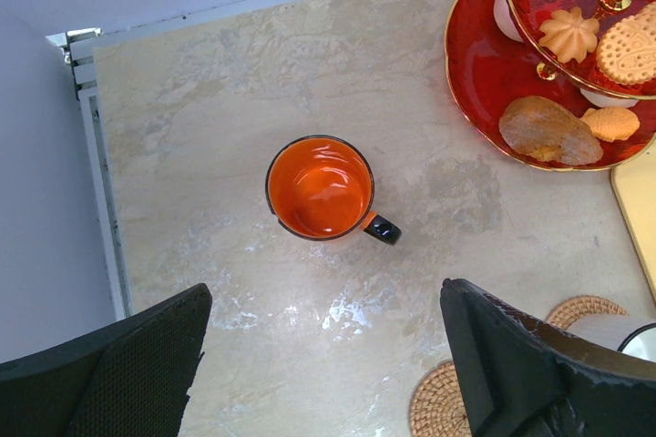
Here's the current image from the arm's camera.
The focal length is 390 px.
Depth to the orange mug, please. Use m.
0.399
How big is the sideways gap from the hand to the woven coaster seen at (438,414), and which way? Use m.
0.091 right
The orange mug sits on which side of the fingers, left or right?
left
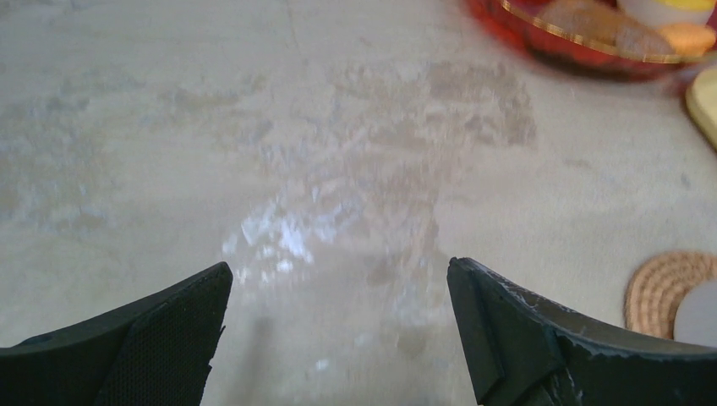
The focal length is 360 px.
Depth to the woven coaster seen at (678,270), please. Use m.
0.198
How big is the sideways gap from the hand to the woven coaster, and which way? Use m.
0.181 right
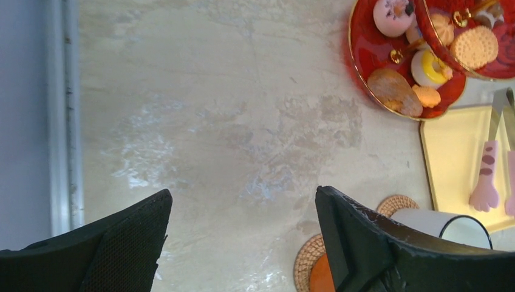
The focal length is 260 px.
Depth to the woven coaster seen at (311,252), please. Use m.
0.366
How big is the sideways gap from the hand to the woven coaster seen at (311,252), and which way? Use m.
0.079 right
